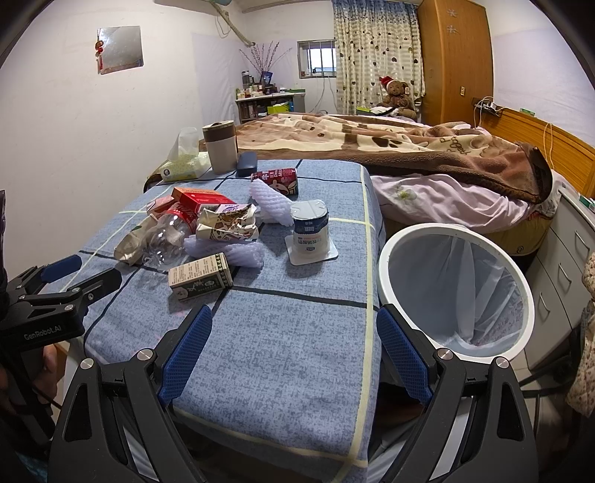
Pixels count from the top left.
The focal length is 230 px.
Looking at this photo, what's the depth of the liner? Looks like 325 mm.
Looking at this photo, what's the depth of the carton? Looks like 236 mm.
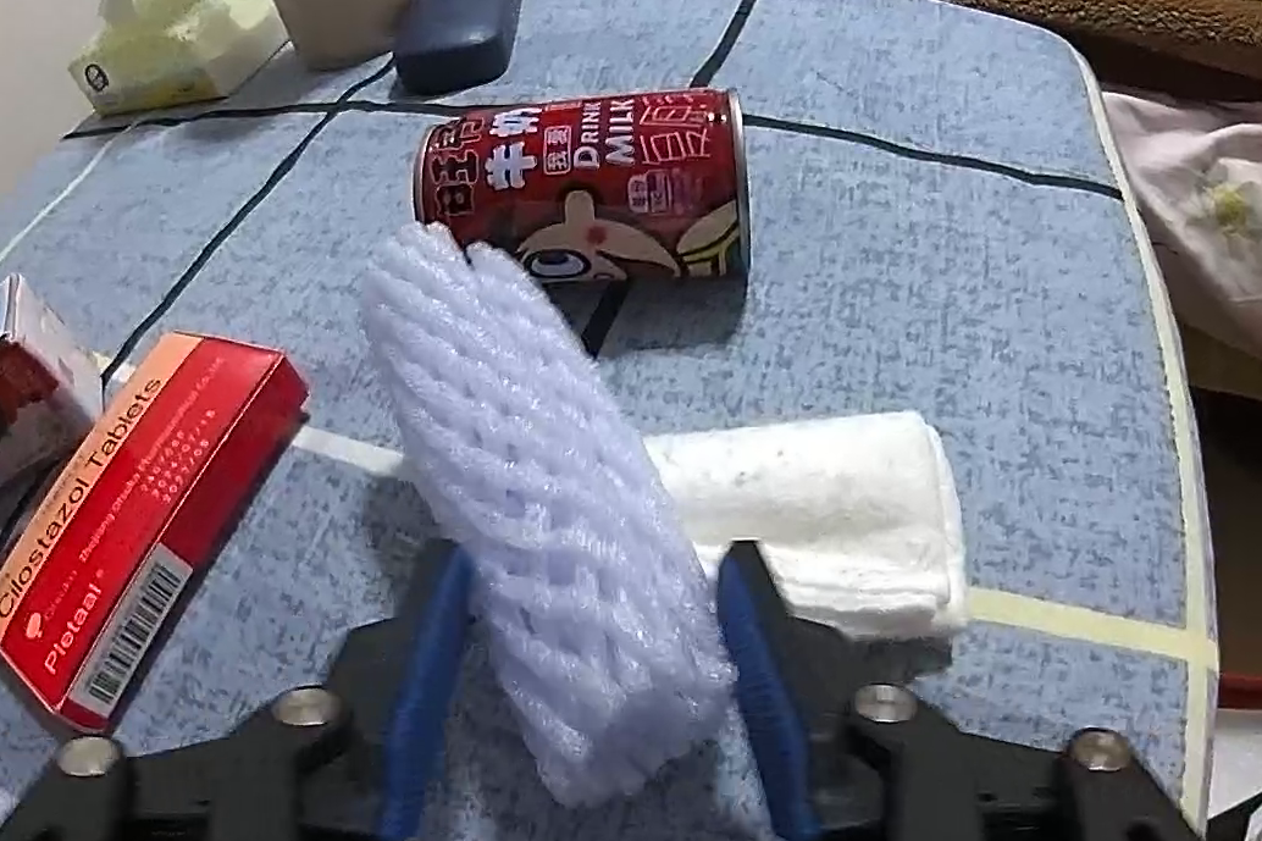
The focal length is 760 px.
Looking at this photo, what's the depth of the red milk can? Looks like 180 mm.
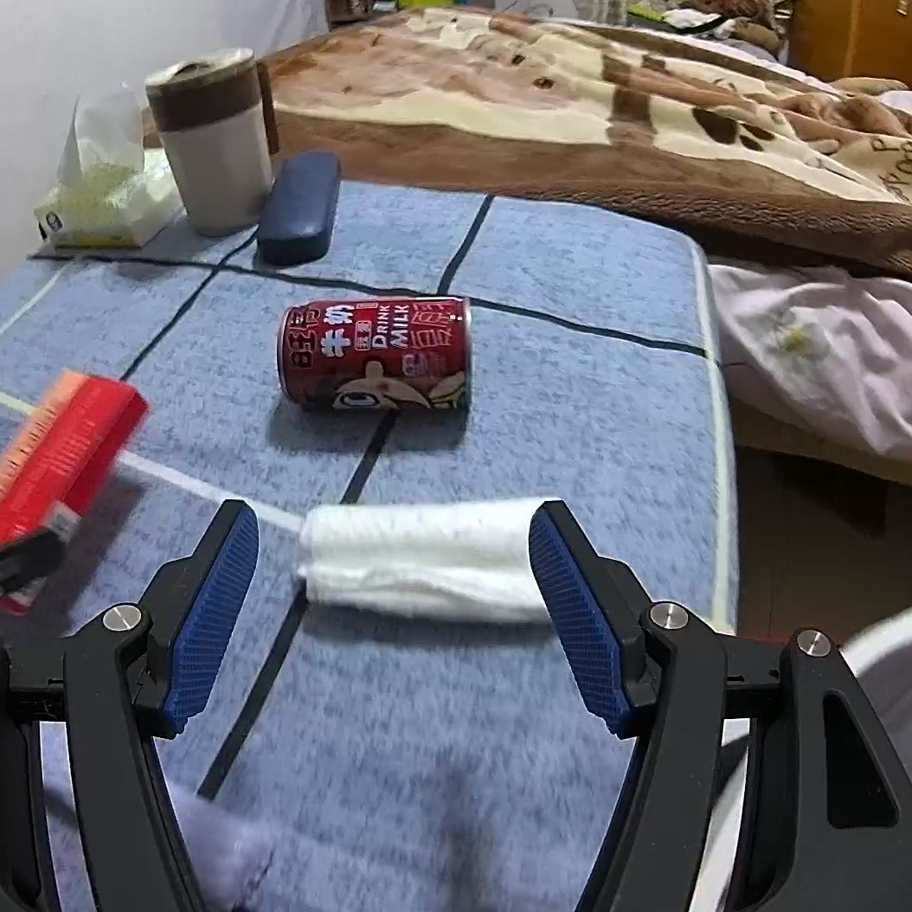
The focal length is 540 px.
Looking at this photo, what's the depth of the box? Looks like 191 mm.
